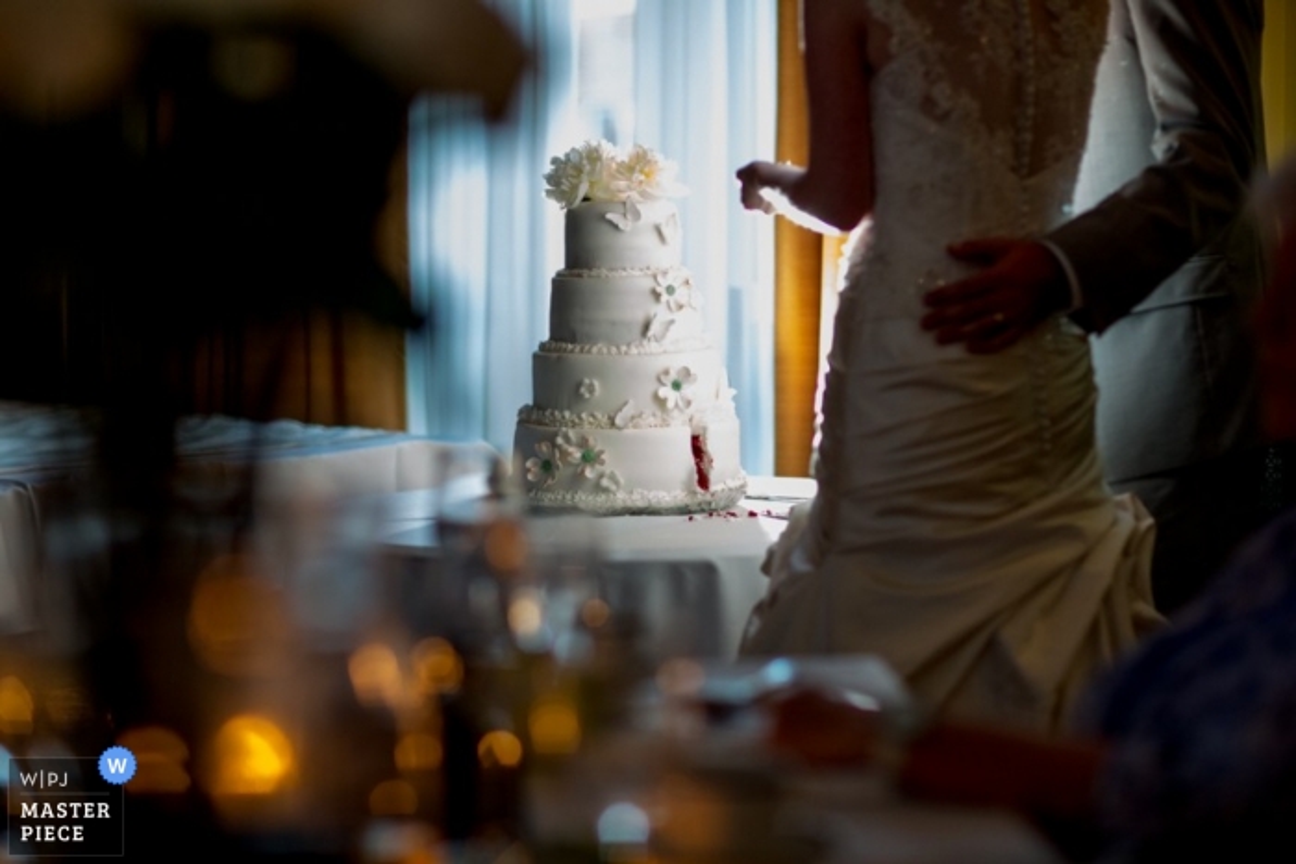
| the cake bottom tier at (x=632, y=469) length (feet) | 1.0 |
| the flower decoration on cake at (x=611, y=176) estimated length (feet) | 0.6 |
